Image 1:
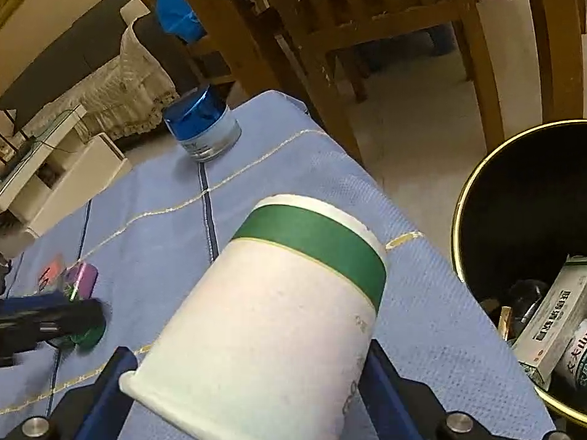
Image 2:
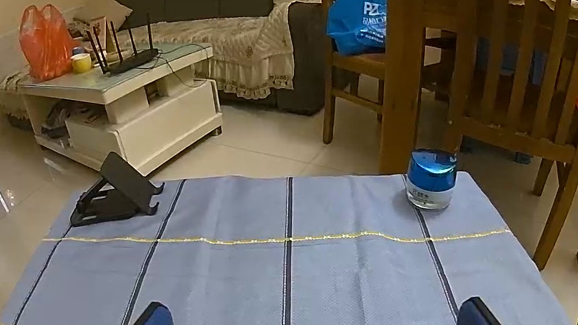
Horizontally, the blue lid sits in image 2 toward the right.
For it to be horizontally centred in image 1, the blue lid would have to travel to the right.
